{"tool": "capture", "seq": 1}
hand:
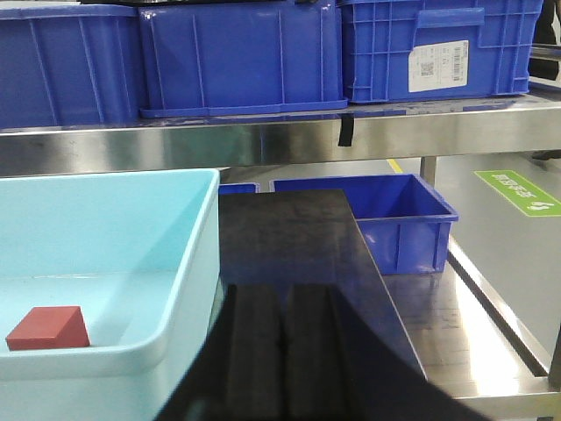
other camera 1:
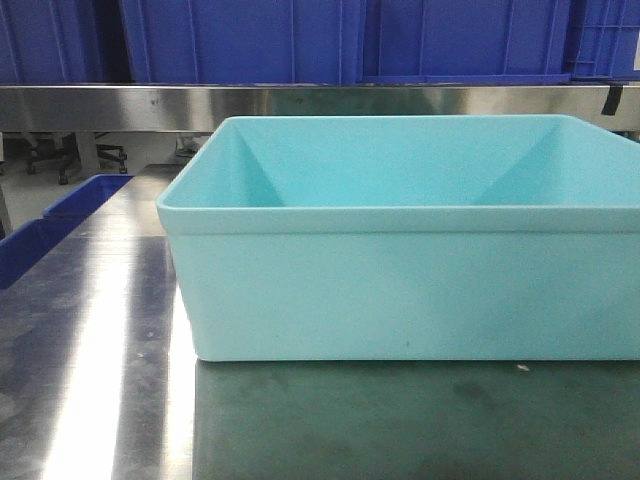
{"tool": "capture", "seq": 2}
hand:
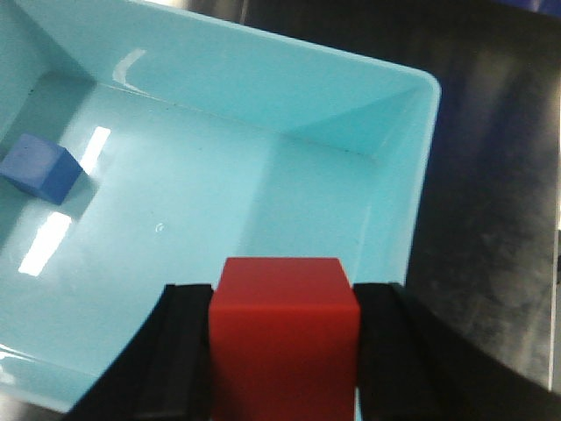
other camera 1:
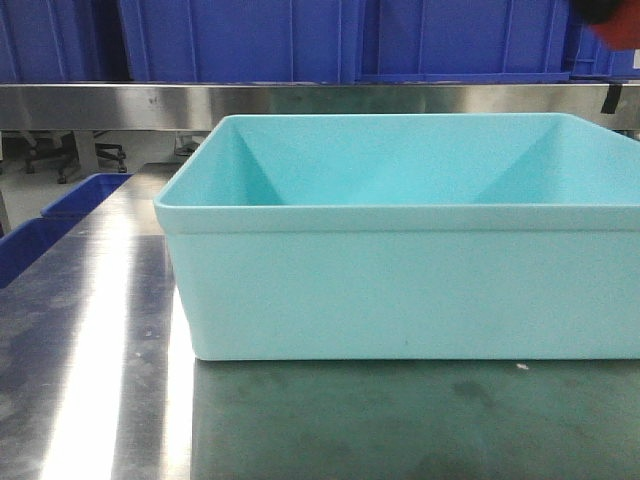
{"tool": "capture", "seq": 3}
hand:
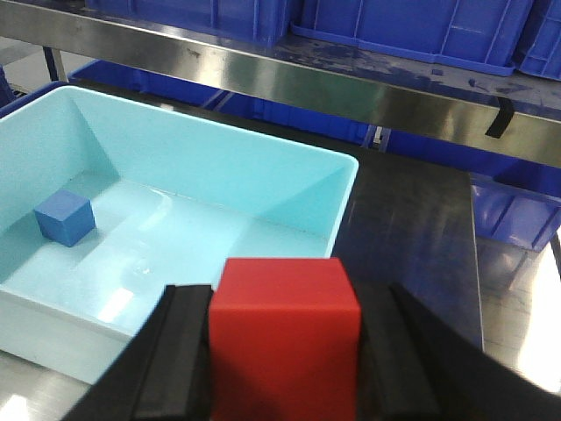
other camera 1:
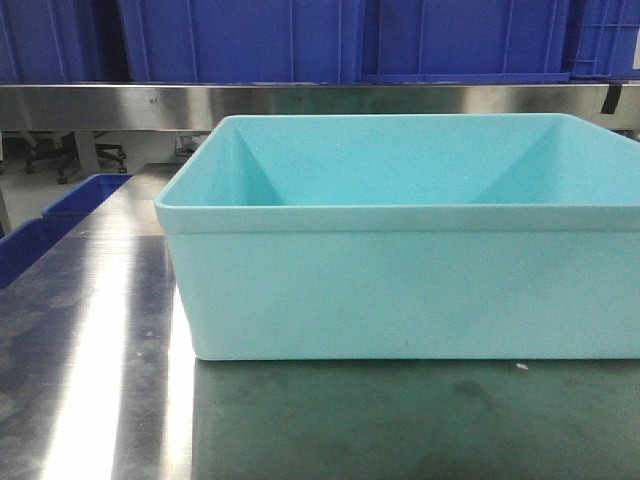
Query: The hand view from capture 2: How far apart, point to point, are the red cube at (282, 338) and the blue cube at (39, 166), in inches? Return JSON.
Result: {"value_in": 10.6}
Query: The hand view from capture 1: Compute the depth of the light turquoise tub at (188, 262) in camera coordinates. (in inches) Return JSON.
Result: {"value_in": 9.6}
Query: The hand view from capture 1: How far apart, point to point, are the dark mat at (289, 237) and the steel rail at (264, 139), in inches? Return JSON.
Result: {"value_in": 6.1}
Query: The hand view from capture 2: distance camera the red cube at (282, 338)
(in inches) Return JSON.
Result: {"value_in": 3.8}
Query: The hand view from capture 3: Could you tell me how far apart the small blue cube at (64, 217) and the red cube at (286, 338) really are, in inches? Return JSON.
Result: {"value_in": 14.1}
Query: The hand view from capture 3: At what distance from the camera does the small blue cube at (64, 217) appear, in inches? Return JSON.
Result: {"value_in": 15.5}
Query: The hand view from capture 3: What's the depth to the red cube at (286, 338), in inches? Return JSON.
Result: {"value_in": 3.7}
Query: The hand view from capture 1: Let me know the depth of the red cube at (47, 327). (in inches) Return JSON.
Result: {"value_in": 10.9}
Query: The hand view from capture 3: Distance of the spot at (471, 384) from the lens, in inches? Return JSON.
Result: {"value_in": 2.6}
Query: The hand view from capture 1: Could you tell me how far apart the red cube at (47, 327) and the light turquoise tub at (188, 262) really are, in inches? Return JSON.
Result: {"value_in": 4.4}
